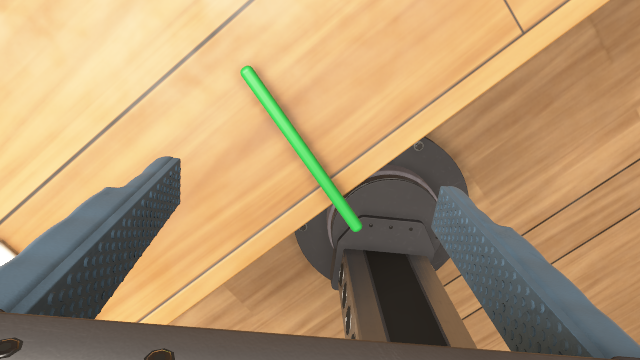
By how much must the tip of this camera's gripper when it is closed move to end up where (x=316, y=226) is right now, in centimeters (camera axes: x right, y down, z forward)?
(-0.5, 11.9, 90.9)

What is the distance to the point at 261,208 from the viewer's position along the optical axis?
344 mm

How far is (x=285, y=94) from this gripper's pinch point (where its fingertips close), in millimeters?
130

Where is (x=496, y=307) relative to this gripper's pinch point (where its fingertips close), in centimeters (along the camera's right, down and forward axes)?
(6.6, 3.7, -6.6)

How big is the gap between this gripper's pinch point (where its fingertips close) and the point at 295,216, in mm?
142

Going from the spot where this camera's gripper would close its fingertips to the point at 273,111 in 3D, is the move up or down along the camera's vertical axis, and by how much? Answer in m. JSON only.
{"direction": "up", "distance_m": 0.058}

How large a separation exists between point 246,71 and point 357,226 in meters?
0.151

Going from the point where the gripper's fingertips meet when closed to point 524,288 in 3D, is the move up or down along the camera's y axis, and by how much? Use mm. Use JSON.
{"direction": "down", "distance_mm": 26}

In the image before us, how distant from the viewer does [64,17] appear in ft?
0.954

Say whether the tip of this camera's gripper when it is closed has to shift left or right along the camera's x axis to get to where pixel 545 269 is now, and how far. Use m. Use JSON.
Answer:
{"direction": "right", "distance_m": 0.079}

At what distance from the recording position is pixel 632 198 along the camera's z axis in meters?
1.172

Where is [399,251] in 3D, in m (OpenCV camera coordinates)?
(0.198, 0.178, 1.027)

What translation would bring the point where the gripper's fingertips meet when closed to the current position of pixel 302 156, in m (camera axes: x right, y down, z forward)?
(-0.009, -0.025, 0.112)

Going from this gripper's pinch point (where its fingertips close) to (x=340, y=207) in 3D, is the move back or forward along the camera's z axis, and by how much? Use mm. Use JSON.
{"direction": "forward", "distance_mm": 127}

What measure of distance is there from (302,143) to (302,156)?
0.010 metres

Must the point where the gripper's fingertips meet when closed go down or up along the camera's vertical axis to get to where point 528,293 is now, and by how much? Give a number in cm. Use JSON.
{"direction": "down", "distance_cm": 2.7}

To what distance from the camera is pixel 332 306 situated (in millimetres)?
1260

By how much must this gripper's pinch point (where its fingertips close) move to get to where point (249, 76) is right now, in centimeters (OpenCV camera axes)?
(-4.7, -8.2, 9.1)

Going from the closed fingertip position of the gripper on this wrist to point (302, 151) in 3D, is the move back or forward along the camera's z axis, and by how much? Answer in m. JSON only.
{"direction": "forward", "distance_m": 0.111}
